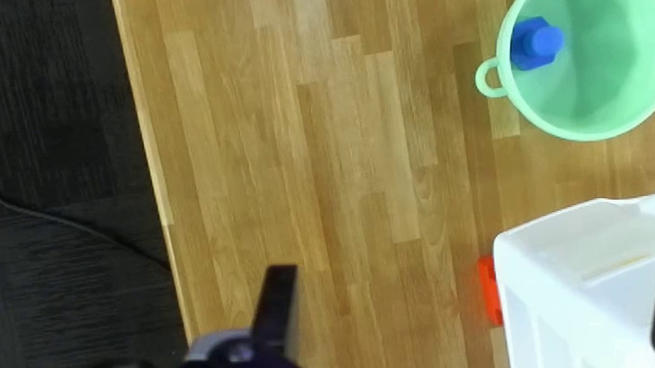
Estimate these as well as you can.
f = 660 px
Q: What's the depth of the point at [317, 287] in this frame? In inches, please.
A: From the lens, the point at [317, 287] is about 25.5 inches away.
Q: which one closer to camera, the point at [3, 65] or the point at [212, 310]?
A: When the point at [3, 65] and the point at [212, 310] are compared by distance to the camera, the closer is the point at [212, 310].
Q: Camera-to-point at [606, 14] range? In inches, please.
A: Seen from the camera, the point at [606, 14] lies at a depth of 23.5 inches.
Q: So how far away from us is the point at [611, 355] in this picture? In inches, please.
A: The camera's distance to the point at [611, 355] comes out to 14.7 inches.
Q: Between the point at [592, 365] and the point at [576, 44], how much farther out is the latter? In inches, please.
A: Seen from the camera, the point at [576, 44] lies further off than the point at [592, 365] by about 7.9 inches.
